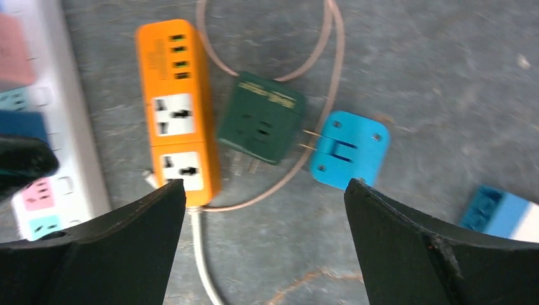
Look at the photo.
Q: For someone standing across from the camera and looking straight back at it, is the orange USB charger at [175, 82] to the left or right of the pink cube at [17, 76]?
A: Left.
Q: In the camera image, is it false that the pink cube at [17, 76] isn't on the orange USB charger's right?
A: No.
